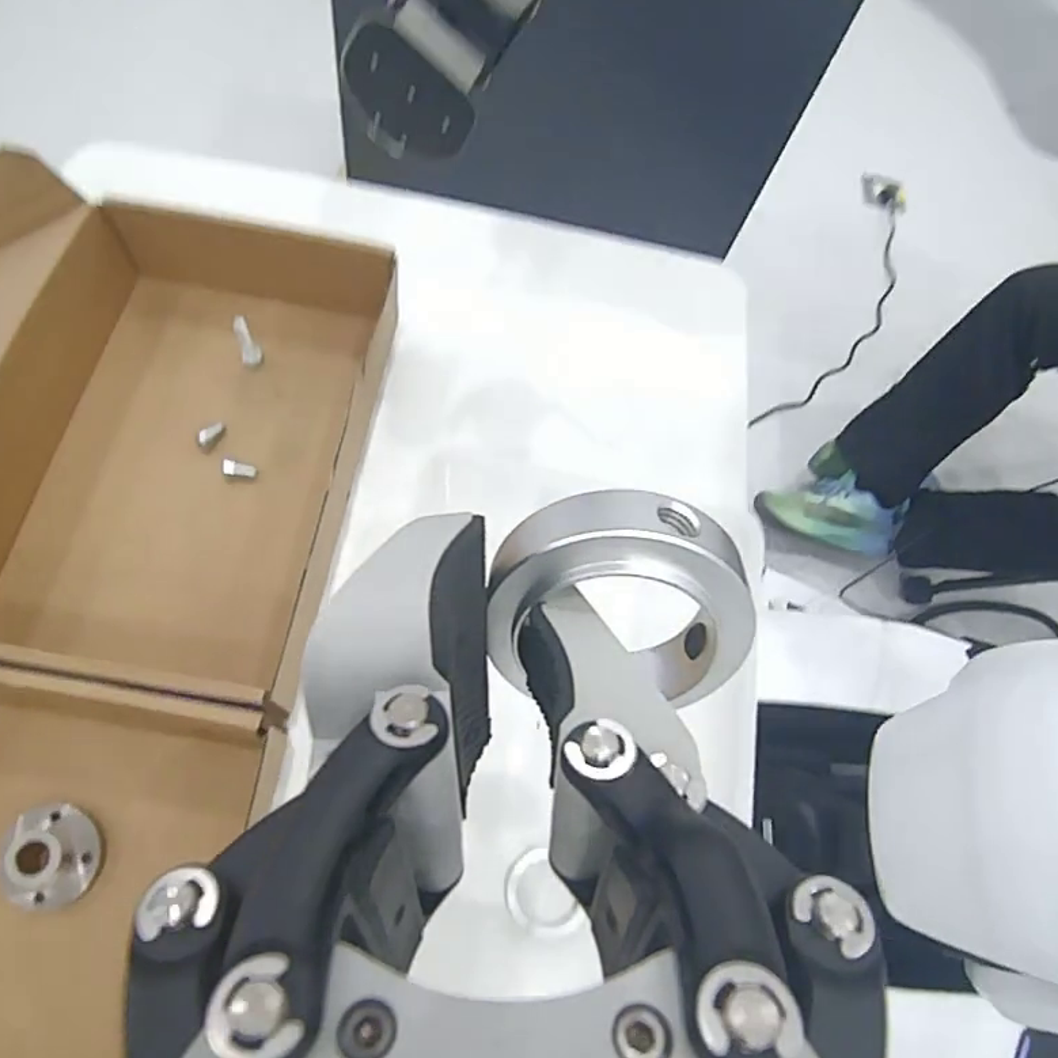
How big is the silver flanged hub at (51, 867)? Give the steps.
Actual span ≈ 5.5 cm
Edges: (51, 806), (51, 909)
Apparent span = 909 - 806 = 103 px
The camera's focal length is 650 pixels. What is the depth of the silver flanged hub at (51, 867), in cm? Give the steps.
Distance from the camera = focal length * actual span / apparent span = 650 * 5.5 / 103 = 34.7 cm
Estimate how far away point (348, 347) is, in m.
0.490
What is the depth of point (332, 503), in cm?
39.7
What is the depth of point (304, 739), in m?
0.393
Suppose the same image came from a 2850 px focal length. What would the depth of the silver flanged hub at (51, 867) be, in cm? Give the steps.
Distance from the camera = focal length * actual span / apparent span = 2850 * 5.5 / 103 = 152.2 cm
